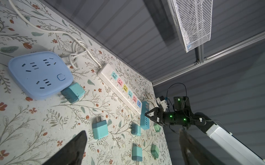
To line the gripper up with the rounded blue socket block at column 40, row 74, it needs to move 21.2 centimeters left.
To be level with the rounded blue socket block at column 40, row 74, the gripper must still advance 14.2 centimeters.
